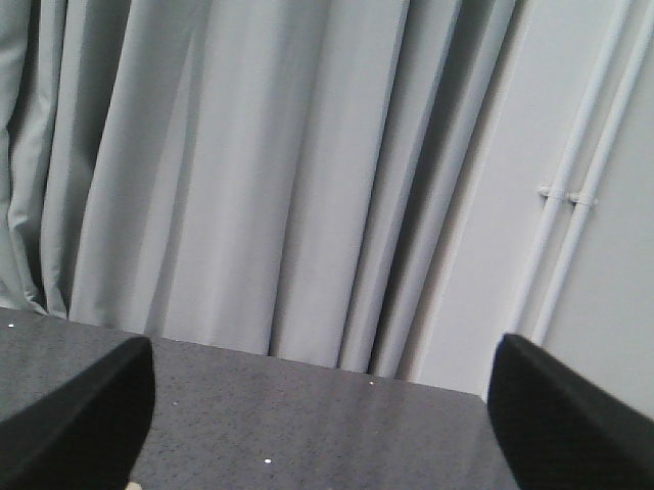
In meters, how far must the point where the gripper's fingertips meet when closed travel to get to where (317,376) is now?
0.653

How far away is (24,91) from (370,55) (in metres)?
0.463

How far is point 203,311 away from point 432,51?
0.504 meters

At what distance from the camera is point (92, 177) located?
0.705 meters

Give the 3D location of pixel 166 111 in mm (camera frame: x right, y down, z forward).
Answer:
(-234, -173, 713)

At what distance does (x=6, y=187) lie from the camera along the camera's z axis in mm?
668

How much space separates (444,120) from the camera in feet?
2.417

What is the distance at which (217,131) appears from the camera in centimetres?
73.2

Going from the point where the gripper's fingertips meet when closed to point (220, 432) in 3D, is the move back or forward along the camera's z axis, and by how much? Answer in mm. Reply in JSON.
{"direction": "forward", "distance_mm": 447}

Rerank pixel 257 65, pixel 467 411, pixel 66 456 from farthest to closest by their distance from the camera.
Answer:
pixel 467 411
pixel 257 65
pixel 66 456

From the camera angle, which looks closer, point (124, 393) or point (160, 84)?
point (124, 393)

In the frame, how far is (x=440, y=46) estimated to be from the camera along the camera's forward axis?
2.260ft

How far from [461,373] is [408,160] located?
353mm

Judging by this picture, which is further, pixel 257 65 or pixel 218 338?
pixel 218 338

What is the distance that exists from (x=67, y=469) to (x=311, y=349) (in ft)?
2.347

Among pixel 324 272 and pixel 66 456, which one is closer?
pixel 66 456

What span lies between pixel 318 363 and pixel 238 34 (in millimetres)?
501

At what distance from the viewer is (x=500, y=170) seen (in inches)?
29.51

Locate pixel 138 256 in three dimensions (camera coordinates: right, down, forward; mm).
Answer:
(-287, 34, 749)

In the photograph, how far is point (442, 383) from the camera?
0.808 metres

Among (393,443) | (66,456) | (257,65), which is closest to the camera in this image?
(66,456)

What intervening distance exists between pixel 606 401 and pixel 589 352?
82.4 centimetres

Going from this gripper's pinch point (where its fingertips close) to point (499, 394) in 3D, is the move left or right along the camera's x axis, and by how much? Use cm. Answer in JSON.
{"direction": "right", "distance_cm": 3.7}

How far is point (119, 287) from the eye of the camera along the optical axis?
0.749 metres

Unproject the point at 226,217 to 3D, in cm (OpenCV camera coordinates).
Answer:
(-15.3, -2.4, 73.3)

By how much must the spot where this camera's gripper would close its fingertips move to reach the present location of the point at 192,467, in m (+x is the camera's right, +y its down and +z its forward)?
(-0.138, 0.200, 0.384)

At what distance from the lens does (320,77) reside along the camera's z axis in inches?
28.01
